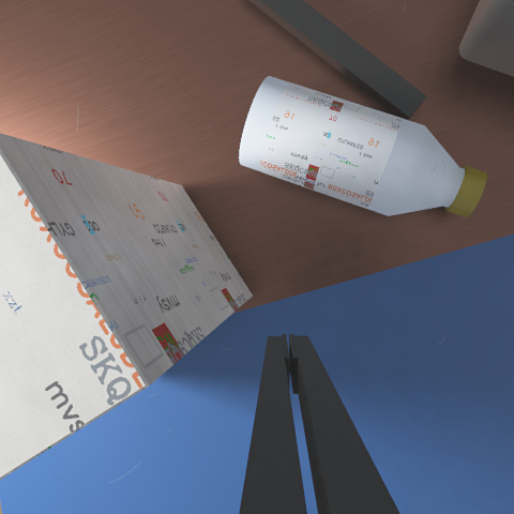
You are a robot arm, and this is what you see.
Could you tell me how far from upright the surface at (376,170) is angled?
73°.
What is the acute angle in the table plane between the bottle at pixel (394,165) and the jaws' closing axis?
21°.
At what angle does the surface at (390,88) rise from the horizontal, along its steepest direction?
0°.
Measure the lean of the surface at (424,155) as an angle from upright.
55°.
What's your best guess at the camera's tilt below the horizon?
81°.
